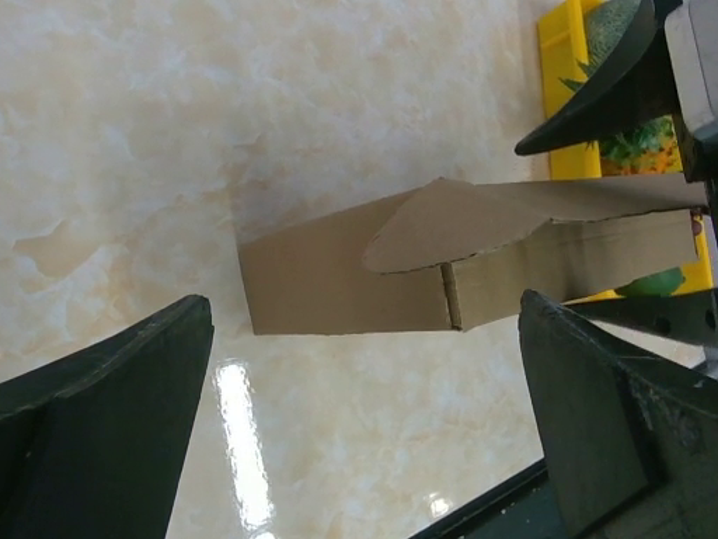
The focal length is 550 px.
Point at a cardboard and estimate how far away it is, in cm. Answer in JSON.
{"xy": [443, 256], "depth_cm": 19.3}
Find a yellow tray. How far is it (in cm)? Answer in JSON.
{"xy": [563, 28], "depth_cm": 62.2}
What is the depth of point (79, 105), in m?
0.329
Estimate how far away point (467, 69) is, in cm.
56.6
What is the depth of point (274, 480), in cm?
35.5
